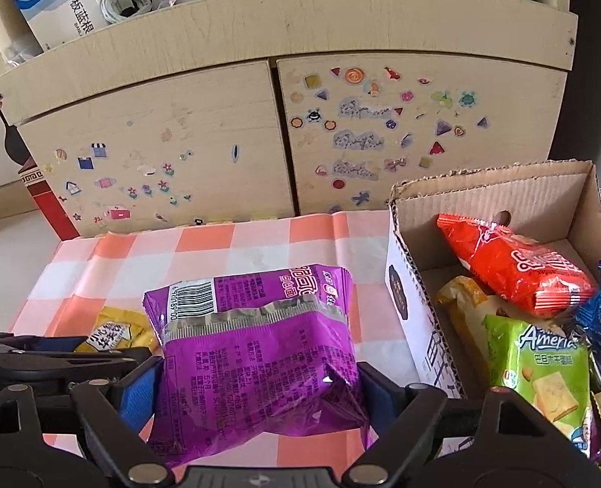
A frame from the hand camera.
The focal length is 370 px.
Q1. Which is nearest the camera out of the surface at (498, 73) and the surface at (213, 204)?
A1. surface at (498, 73)

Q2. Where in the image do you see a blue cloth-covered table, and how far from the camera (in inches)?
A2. Not found

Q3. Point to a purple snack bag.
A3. (255, 357)

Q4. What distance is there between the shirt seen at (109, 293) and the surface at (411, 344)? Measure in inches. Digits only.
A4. Not found

